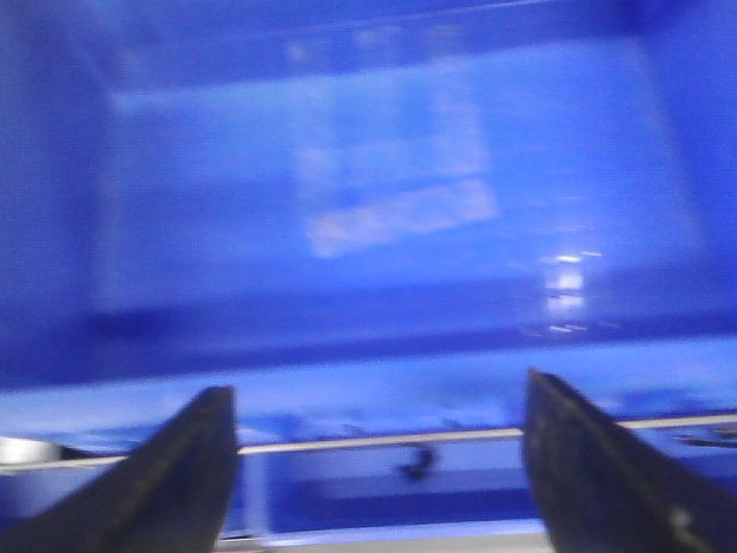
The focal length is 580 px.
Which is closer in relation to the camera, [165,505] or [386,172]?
[165,505]

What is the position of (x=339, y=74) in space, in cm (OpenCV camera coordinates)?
(-2.1, -14.6, 41.7)

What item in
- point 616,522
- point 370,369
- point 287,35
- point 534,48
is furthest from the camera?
point 287,35

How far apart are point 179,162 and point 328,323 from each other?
16.2cm

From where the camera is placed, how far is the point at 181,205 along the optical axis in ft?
1.317

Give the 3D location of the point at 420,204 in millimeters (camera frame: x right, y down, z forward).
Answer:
(34, -48, 381)

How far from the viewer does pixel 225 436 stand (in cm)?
10.3

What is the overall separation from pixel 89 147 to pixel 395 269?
8.91 inches

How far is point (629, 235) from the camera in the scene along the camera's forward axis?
35.3 centimetres

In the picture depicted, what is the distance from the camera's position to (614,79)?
1.268ft

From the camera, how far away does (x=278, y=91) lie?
419 millimetres

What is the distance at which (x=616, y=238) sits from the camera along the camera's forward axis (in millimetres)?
354

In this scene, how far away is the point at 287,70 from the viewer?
42.4 centimetres

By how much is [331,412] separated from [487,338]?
0.507 ft

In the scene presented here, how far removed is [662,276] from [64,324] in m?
0.354

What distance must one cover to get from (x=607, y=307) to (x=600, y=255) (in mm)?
33

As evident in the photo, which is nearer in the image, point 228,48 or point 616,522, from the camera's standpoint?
point 616,522

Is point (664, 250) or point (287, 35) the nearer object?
point (664, 250)

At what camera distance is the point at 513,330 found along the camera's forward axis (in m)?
0.346

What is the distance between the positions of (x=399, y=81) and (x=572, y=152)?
5.10 inches

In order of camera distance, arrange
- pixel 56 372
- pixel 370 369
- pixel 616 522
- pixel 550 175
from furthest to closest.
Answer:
pixel 550 175 > pixel 56 372 > pixel 370 369 > pixel 616 522

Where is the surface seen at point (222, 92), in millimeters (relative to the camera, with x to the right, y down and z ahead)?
(-107, -135, 425)

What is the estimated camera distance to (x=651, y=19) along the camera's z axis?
1.198 ft
